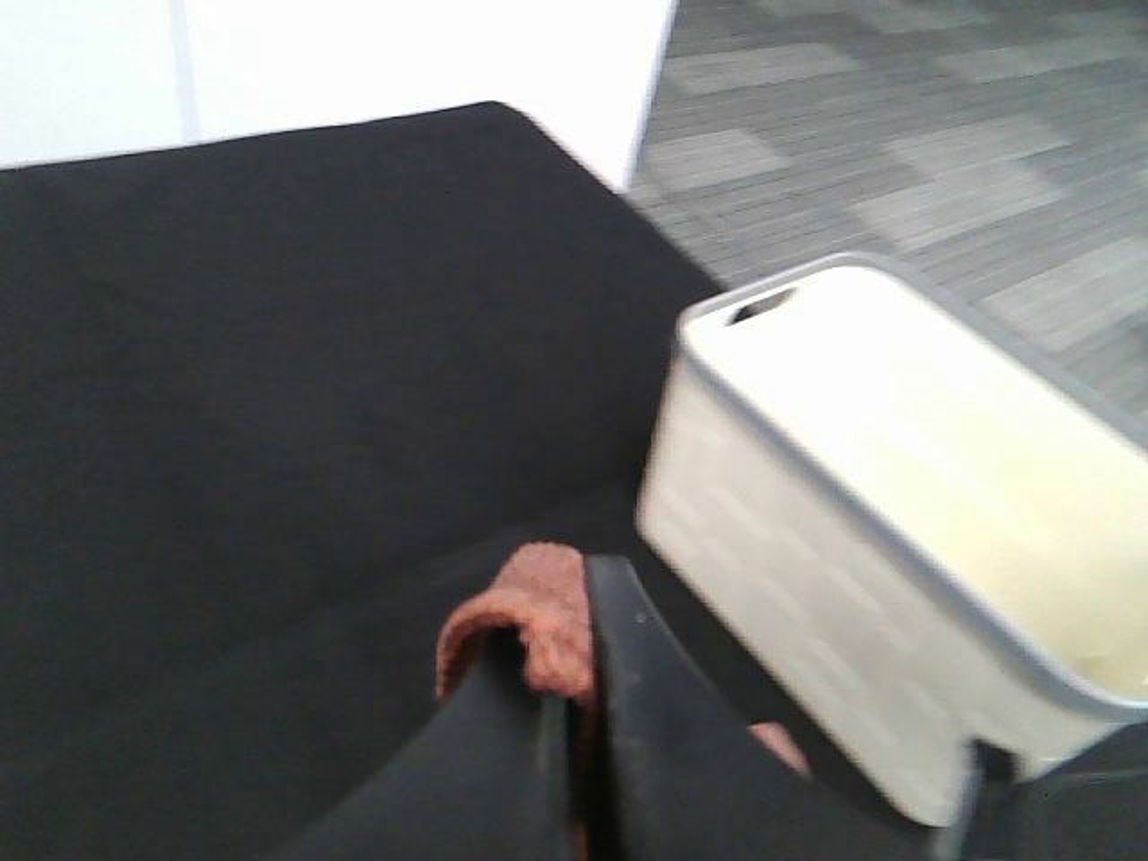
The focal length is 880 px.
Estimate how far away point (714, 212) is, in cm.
259.4
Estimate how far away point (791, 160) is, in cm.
292.9
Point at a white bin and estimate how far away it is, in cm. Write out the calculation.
Position in the image: (843, 539)
Endpoints: (722, 296), (1121, 727)
Span in the image = √((1121 − 722)² + (727 − 296)²) = 587 px
Real span ≈ 36.2 cm
Depth = focal length × real span ÷ span in the image = 880 × 36.2 ÷ 587 = 54.3 cm
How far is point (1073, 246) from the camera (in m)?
2.877
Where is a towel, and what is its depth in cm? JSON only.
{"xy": [528, 619], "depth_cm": 9.6}
